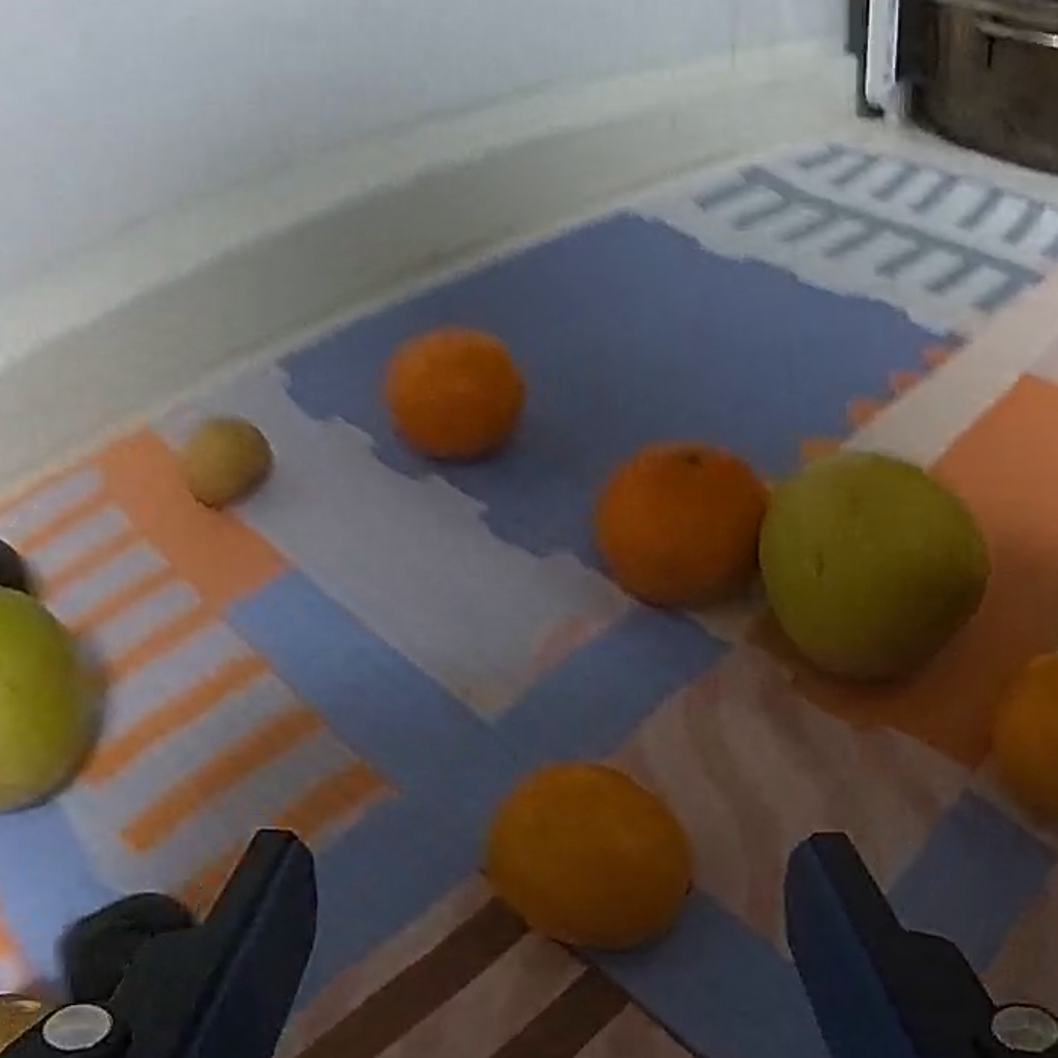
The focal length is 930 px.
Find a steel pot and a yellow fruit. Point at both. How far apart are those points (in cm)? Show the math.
Steel pot: pixel (1051, 85), depth ≈ 42.5 cm
Yellow fruit: pixel (589, 855), depth ≈ 14.5 cm
Offset in the image plane ≈ 45.4 cm
Depth offset = 42.5 − 14.5 = 28.0 cm
Distance = √(offset in the image plane² + depth offset²) = √(45.4² + 28.0²) = 53.3 cm
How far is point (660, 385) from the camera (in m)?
0.29
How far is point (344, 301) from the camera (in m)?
0.36
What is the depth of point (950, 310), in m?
0.33
